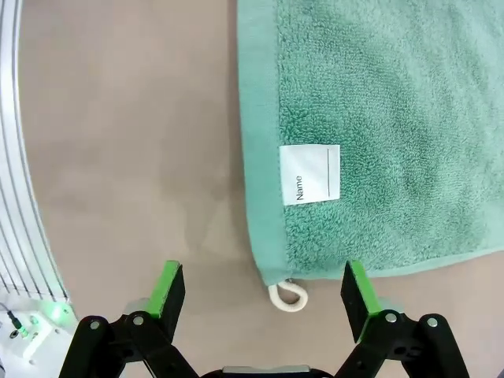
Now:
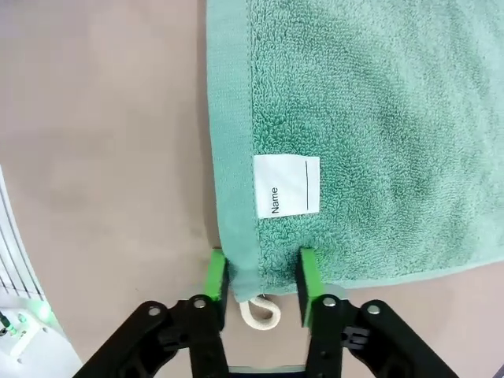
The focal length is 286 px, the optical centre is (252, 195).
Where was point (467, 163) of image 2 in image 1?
[471, 152]
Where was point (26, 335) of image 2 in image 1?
[38, 336]
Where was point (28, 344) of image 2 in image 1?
[41, 346]
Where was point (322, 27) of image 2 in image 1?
[340, 30]
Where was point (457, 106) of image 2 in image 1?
[460, 100]
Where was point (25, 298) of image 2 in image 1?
[37, 300]
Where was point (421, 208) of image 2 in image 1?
[431, 194]
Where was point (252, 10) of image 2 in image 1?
[278, 15]
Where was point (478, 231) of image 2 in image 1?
[483, 217]
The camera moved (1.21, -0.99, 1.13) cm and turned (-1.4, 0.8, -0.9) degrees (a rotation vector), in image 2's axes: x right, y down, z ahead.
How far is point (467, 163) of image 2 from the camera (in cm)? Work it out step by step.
Match in image 1: (471, 152)
Lens distortion: too large to triangulate
Estimated depth ~ 14.0 cm
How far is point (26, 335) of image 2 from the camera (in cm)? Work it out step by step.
Match in image 1: (38, 336)
Lens distortion: too large to triangulate
Estimated depth ~ 30.4 cm
